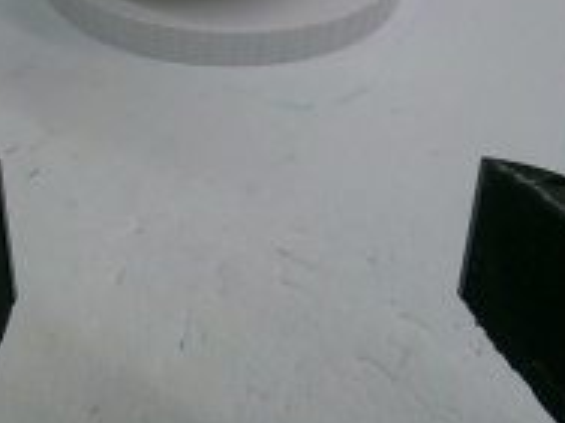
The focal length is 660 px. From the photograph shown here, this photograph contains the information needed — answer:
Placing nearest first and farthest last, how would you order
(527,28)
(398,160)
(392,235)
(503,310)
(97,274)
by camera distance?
(503,310) → (97,274) → (392,235) → (398,160) → (527,28)

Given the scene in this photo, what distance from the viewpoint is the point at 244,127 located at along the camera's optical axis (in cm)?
23.2

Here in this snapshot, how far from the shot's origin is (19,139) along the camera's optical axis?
21.2cm

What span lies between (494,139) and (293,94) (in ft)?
0.238

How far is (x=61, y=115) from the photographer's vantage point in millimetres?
224

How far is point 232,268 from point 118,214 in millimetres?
40

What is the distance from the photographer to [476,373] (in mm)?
173

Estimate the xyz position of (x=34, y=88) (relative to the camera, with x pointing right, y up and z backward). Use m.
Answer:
(-0.092, 0.046, -0.233)

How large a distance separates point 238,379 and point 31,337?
54 millimetres

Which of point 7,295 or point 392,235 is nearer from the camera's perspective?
point 7,295

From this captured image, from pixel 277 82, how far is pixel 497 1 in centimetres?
12.7

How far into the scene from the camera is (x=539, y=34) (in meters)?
0.300

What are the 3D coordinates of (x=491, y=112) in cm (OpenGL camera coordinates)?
(7.5, 3.6, -25.5)

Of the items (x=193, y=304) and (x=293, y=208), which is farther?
(x=293, y=208)

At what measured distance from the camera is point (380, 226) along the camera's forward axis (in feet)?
0.676

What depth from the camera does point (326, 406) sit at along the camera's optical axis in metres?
0.160

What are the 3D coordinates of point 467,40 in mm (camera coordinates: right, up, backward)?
(76, 72, -291)

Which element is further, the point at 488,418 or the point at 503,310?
the point at 488,418

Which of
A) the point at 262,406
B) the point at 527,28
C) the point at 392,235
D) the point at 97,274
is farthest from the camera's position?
the point at 527,28

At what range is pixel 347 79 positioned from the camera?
26.0cm

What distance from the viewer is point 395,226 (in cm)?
20.7

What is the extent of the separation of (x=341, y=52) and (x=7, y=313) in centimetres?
19.8

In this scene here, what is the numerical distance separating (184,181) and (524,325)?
0.419 feet
